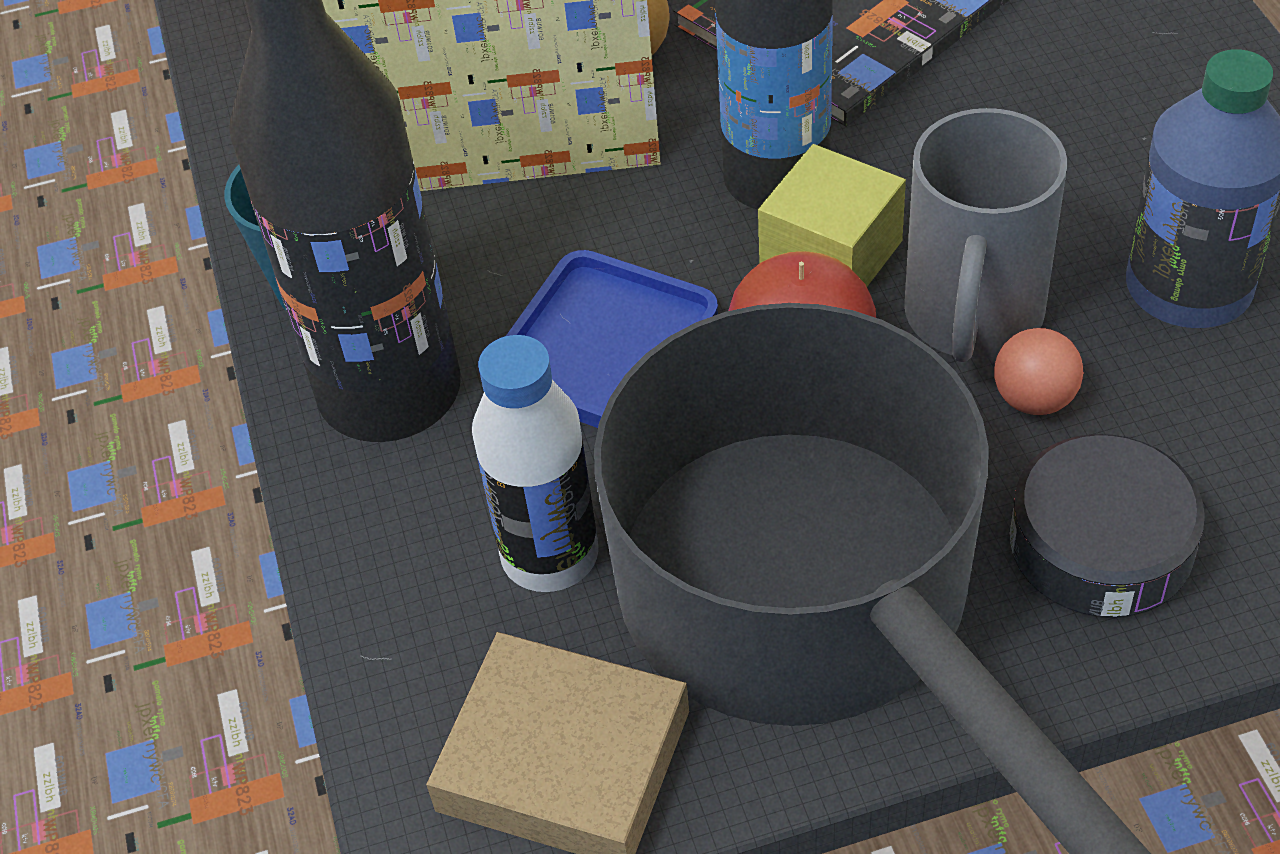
<question>what depth is the ball at pixel (1038, 371) at
Roughly is fine.</question>
<answer>It's roughly 89 cm from the lens.</answer>
<question>For this image, determine the depth of the block at pixel (835, 212). Roughly is fine.</question>
<answer>Somewhere near 96 cm.</answer>
<question>Quick one: depth of the can at pixel (1106, 525)? Roughly is fine.</question>
<answer>I'd estimate 84 cm.</answer>
<question>Compute the depth of pixel (465, 155) in camera coordinates. Roughly is fine.</question>
<answer>Its depth is about 104 cm.</answer>
<question>I want to know how far pixel (894, 498) is from the camera. Roughly is fine.</question>
<answer>Approximately 89 cm.</answer>
<question>Could you check which is nearer to the camera, pixel (974, 477) or pixel (575, 60)?</question>
<answer>Pixel (974, 477) is nearer.</answer>
